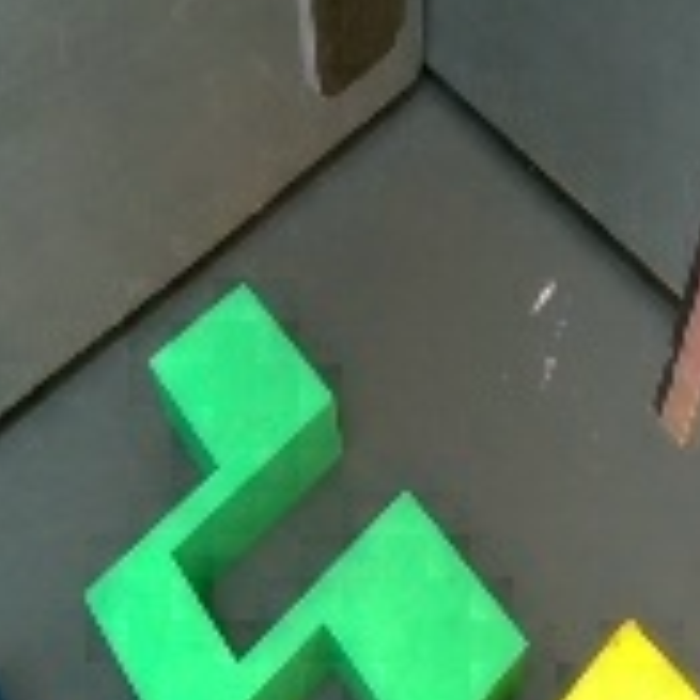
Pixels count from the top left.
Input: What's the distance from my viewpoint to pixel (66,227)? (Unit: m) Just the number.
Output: 0.362
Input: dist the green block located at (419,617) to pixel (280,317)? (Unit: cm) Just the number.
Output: 14.0
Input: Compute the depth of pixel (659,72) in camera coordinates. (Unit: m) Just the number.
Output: 0.337
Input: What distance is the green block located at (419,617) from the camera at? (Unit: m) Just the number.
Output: 0.274
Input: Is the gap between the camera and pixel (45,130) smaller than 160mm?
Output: No
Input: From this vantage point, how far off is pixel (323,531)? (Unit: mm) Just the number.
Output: 326
